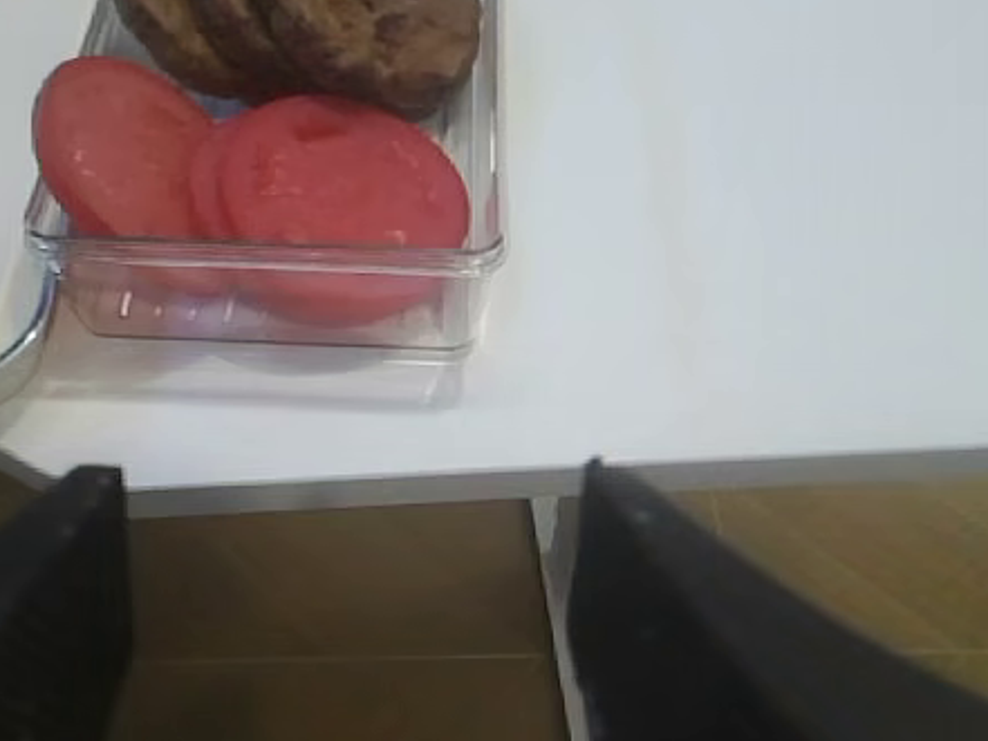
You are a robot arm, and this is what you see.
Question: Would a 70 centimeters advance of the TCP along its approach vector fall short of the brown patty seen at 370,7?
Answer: No.

